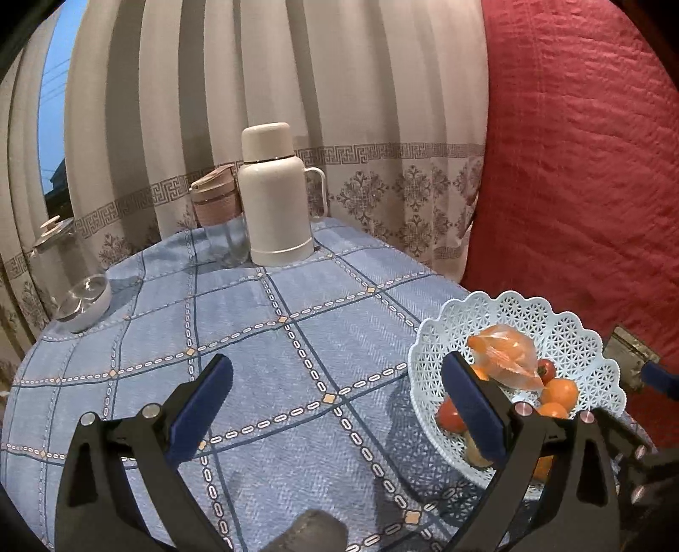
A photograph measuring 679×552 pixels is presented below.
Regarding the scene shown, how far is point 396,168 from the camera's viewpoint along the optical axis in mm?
748

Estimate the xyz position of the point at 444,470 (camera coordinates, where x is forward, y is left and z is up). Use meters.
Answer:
(0.146, -0.082, -0.144)

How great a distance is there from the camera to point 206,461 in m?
0.161

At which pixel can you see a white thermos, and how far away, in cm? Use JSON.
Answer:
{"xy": [274, 195], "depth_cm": 40.1}

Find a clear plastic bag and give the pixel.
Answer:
(505, 357)

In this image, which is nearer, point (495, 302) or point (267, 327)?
point (495, 302)

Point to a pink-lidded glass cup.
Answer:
(219, 212)

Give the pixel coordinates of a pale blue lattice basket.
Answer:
(565, 327)

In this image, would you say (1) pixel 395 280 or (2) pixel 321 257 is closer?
(1) pixel 395 280

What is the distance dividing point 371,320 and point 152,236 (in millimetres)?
583

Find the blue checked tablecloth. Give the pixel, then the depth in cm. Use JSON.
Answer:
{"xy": [255, 340], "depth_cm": 29.2}

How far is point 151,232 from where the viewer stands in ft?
1.753

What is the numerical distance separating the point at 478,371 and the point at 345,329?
161mm

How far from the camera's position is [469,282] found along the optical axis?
3.561 ft

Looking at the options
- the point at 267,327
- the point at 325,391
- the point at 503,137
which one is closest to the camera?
the point at 325,391

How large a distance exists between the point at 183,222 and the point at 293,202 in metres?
0.278

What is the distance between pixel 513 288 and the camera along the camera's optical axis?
87.3 cm

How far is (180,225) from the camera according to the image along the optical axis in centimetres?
49.6

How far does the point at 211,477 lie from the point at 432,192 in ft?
2.956

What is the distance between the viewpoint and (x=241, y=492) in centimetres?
14.0

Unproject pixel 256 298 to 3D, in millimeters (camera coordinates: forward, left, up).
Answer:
(363, 113, -26)

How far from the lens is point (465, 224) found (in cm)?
97.1

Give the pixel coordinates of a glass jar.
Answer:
[81, 280]
